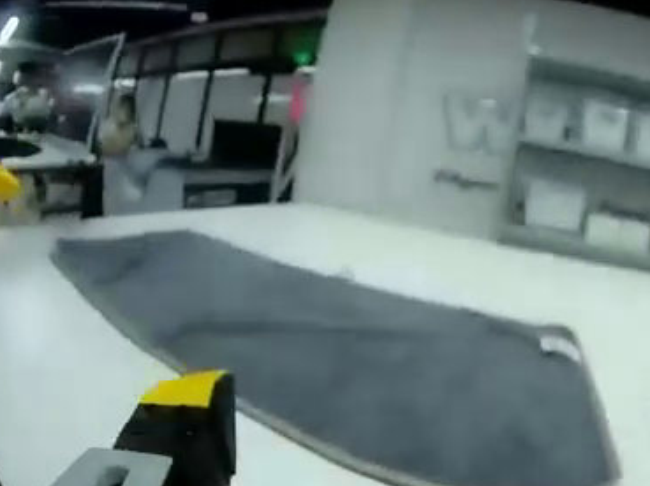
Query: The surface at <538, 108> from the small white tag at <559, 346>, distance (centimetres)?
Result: 205.2 cm.
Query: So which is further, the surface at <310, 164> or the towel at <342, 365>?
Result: The surface at <310, 164>.
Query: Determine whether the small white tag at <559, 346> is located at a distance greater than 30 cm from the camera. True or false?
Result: True.
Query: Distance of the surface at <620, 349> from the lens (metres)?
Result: 0.358 m.
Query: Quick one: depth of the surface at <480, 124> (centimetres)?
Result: 250.0 cm.
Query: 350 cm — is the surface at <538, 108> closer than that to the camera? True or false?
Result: True.
